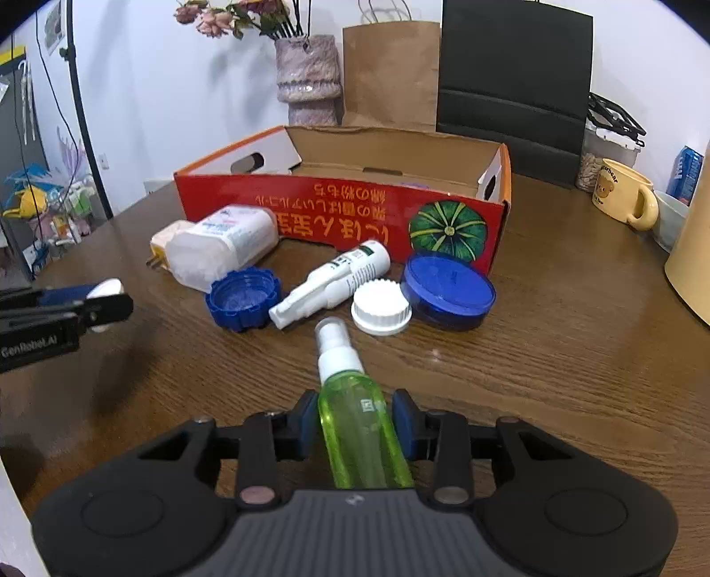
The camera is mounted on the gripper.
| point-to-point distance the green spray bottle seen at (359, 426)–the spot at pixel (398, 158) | 413 mm |
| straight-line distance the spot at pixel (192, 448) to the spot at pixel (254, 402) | 113 mm |
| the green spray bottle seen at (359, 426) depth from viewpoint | 118 mm |
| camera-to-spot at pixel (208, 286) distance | 245 mm |
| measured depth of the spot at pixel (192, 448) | 70 mm |
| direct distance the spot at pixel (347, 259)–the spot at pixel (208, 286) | 114 mm |
